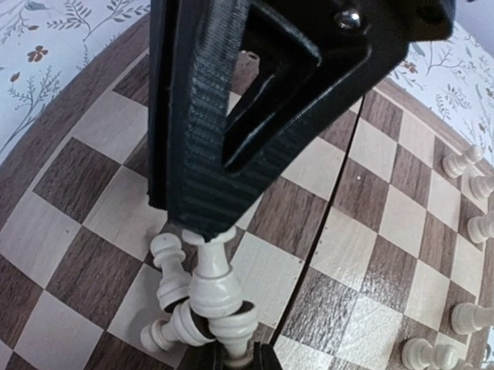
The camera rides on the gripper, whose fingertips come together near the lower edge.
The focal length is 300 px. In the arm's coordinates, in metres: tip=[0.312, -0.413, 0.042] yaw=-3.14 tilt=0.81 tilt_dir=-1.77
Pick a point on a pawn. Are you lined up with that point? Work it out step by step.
Pawn: pixel (454, 163)
Spot straight below the gripper: (231, 351)
Offset right in the image ≈ 0.139 m
Offset up in the image ≈ 0.094 m
Image right, in the arm's axes = (cos(yaw), sin(yaw)) = (cos(-3.14), sin(-3.14)) = (-1.000, -0.002)
Image up, in the arm's axes = (-sin(yaw), cos(yaw)) = (0.002, -1.000)
Move = offset right * image right + offset up * image up = 0.139 * (-1.000, -0.002) + 0.094 * (0.002, -1.000) = (-0.139, -0.094) m
Target = tip + move = (0.312, -0.413) + (-0.139, -0.094) = (0.173, -0.507) m
Length of the move = sqrt((-0.139)^2 + (-0.094)^2) = 0.168 m
Lined up (within 0.02 m)? 0.168 >= 0.02, so no
